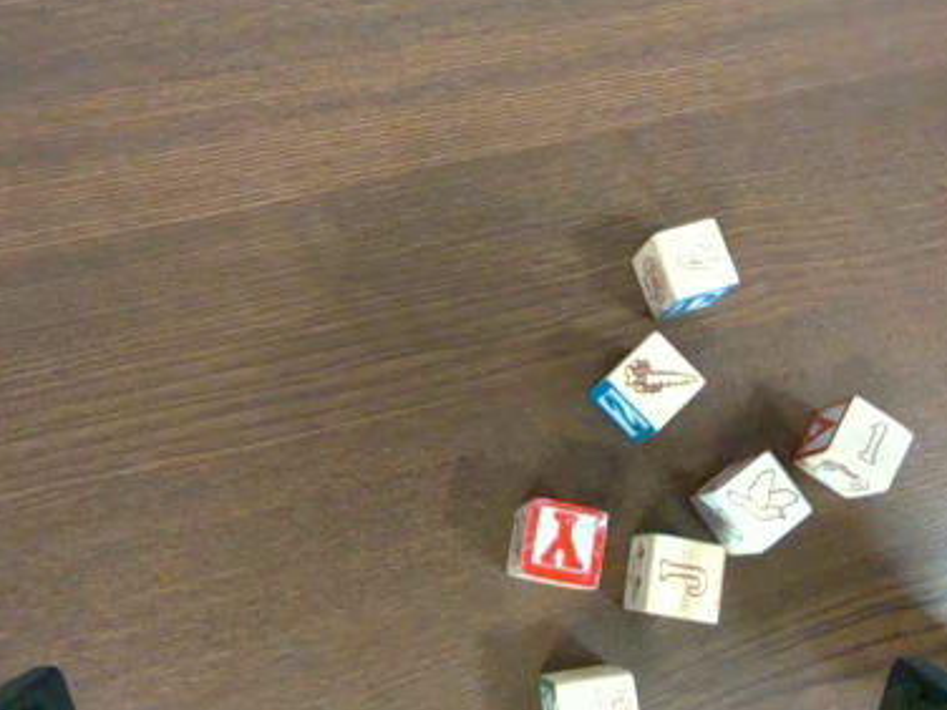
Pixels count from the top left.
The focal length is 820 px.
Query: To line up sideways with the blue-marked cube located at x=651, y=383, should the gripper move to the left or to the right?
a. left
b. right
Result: b
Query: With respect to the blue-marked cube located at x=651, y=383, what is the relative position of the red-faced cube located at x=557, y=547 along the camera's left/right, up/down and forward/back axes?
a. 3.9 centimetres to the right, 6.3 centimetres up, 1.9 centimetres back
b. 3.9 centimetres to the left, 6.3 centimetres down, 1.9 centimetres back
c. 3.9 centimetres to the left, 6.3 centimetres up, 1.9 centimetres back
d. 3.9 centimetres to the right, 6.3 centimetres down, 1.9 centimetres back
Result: b
